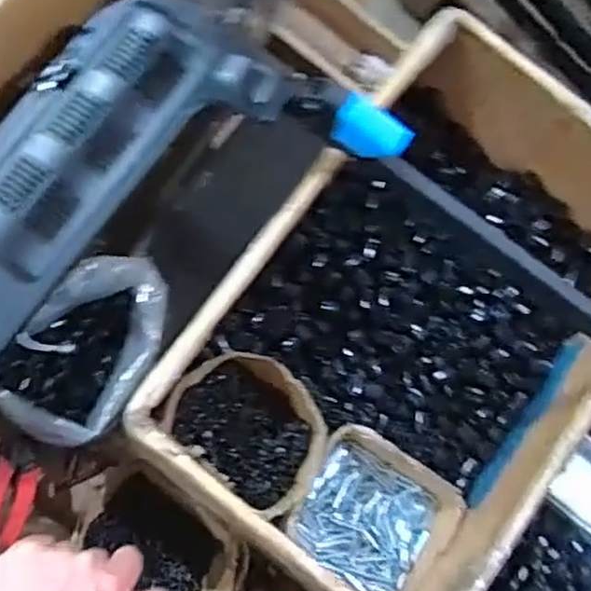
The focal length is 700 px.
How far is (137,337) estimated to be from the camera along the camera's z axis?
626 millimetres

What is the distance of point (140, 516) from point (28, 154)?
40.0 centimetres

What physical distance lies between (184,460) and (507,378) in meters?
0.408

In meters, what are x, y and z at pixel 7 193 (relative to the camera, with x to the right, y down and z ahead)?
(-0.224, -0.079, 0.529)

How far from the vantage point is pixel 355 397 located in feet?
2.557

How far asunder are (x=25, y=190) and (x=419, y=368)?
475 mm

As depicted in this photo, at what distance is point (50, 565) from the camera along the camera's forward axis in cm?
45.3

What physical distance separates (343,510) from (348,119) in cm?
39.7

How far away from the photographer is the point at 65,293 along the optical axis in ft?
1.991

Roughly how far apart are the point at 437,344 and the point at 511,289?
9.8cm

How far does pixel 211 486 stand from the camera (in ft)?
1.917

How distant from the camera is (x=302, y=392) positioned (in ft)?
2.346

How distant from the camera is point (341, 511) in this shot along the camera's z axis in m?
0.738

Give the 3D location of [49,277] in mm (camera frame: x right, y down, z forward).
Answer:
(-194, -14, 535)

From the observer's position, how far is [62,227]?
543mm

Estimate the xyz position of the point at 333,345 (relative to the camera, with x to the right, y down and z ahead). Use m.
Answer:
(0.039, 0.058, 0.790)

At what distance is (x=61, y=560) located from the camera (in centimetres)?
45.5

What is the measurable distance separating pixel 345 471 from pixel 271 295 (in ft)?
0.679
